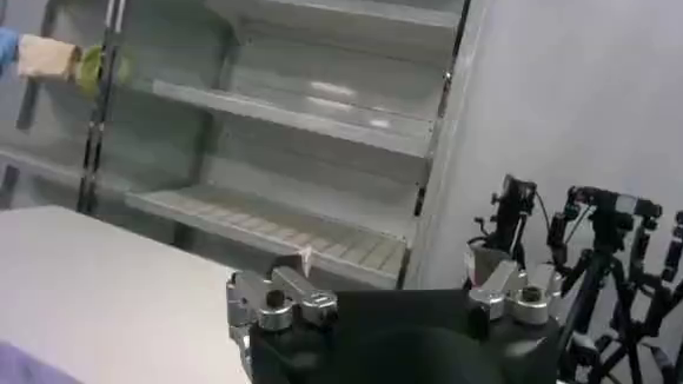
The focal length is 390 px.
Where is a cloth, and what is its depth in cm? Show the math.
Position in the image: (48, 57)
Edges: (47, 76), (50, 39)
Apparent size = sqrt((50 - 47)^2 + (76 - 39)^2) = 37 px
True size: about 12.9 cm
Distance = focal length * true size / apparent size = 390 * 12.9 / 37 = 136.0 cm
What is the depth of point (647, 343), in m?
1.220
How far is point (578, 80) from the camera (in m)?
1.435
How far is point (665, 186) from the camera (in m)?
1.411
